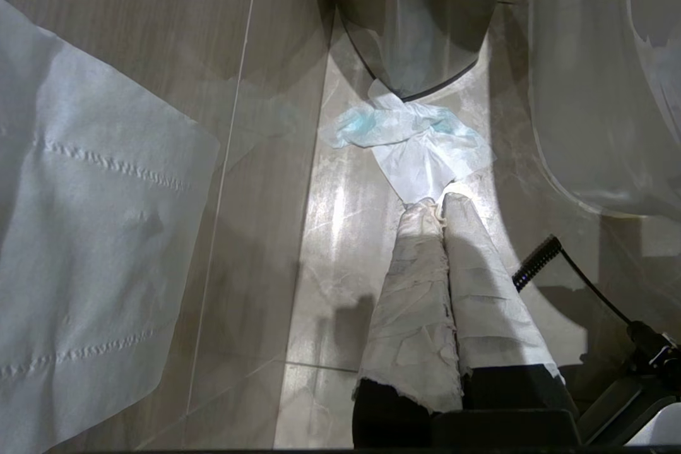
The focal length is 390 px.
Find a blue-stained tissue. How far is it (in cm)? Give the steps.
Pixel: (406, 134)
Edges: (360, 104), (458, 180)
Size in the image = √((458 - 360)² + (180 - 104)²) = 124 px
Actual size ≈ 20.3 cm
Distance = focal length × actual size / size in the image = 390 × 20.3 / 124 = 63.8 cm
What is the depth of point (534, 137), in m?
0.65
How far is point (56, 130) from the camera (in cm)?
10.1
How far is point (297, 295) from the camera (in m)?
0.62
